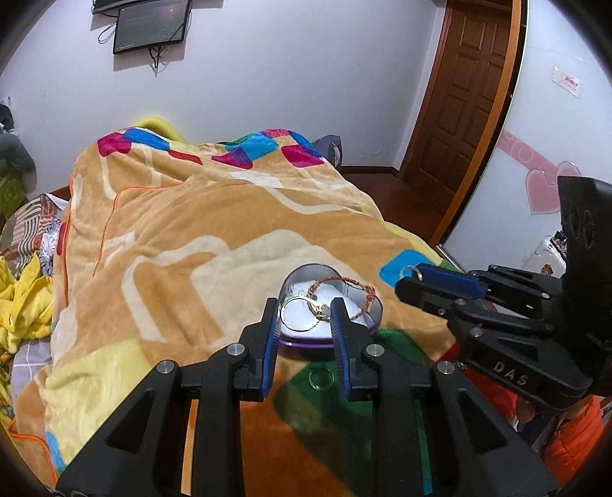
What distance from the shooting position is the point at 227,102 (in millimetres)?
1127

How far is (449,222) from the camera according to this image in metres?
1.092

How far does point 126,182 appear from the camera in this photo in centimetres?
38.8

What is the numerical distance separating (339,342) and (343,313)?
21mm

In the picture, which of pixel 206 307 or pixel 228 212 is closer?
pixel 206 307

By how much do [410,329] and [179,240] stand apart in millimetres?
286

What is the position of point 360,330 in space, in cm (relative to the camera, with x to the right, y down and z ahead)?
(2.3, 3.6, 9.4)

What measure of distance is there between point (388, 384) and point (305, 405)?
131 mm

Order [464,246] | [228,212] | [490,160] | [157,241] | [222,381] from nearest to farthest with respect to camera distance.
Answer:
[222,381]
[157,241]
[228,212]
[490,160]
[464,246]

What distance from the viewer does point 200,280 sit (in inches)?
9.27

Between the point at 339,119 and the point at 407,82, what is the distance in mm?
763

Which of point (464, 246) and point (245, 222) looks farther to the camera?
point (464, 246)

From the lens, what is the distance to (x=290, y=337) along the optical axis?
176 mm

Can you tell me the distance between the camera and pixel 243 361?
0.236 ft

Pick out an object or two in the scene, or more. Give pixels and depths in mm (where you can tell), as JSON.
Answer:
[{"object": "small ring", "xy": [321, 379]}, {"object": "box", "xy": [306, 343], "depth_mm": 177}]

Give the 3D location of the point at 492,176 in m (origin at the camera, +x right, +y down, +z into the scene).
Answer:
(0.895, -0.341, 0.835)

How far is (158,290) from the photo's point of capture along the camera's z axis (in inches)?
8.10

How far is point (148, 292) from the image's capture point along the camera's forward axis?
7.84 inches
